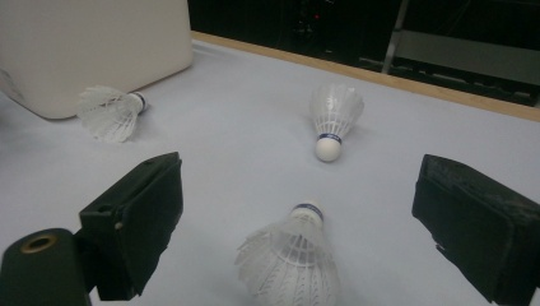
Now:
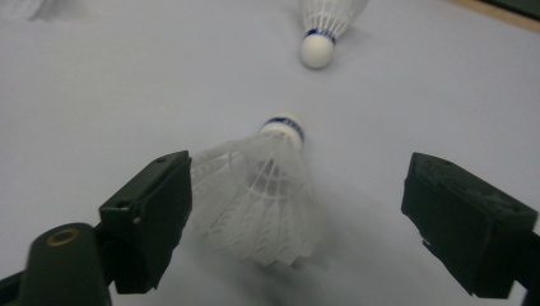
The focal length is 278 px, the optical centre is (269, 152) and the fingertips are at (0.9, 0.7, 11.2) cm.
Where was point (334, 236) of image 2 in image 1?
[354, 295]
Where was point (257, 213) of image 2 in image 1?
[293, 277]
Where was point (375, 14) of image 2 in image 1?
[372, 113]
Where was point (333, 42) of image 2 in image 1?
[339, 142]
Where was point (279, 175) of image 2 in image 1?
[307, 247]
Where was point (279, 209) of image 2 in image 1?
[309, 274]
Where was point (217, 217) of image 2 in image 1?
[263, 281]
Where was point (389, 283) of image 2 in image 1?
out of view
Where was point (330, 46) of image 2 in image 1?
[338, 145]
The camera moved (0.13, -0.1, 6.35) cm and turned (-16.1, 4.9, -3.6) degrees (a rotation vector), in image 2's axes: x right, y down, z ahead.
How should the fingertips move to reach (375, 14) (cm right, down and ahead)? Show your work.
Match in image 1: (372, 113)
Lens distortion: small
Without the rotation = (372, 113) rotated by (16.1, -4.9, 3.6) degrees = (357, 37)
Parallax in y = 37 − 14 = 23 px
Pixels from centre = 37 − 152 = -115 px
Depth = (focal length × move down − pixels from centre × move ahead) / parallax = (278 × (-0.1) − (-115) × 6.35) / 23 = (-27.8 − (-730.25)) / 23 = 702.45 / 23 = 30.5 cm
Right of the camera = (x − centre x) × depth / focal length = (375 − 269) × 30.5 / 278 = 11.6 cm
Down from the camera = (y − centre y) × depth / focal length = (14 − 152) × 30.5 / 278 = -15.1 cm
Offset = (right, down, depth) − fingertips = (11.6, -15.1, 30.5) − (0.9, 0.7, 11.2) = (10.7, -15.8, 19.3) cm
Between the fingers? no
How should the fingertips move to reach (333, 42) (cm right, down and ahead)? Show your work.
Match in image 1: (339, 142)
Lens distortion: small
Without the rotation = (339, 142) rotated by (16.1, -4.9, 3.6) degrees = (320, 66)
Parallax in y = 66 − 42 = 24 px
Pixels from centre = 66 − 152 = -86 px
Depth = (focal length × move down − pixels from centre × move ahead) / parallax = (278 × (-0.1) − (-86) × 6.35) / 24 = (-27.8 − (-546.1)) / 24 = 518.3 / 24 = 21.6 cm
Right of the camera = (x − centre x) × depth / focal length = (333 − 269) × 21.6 / 278 = 5.0 cm
Down from the camera = (y − centre y) × depth / focal length = (42 − 152) × 21.6 / 278 = -8.5 cm
Offset = (right, down, depth) − fingertips = (5.0, -8.5, 21.6) − (0.9, 0.7, 11.2) = (4.1, -9.2, 10.4) cm
Between the fingers? no
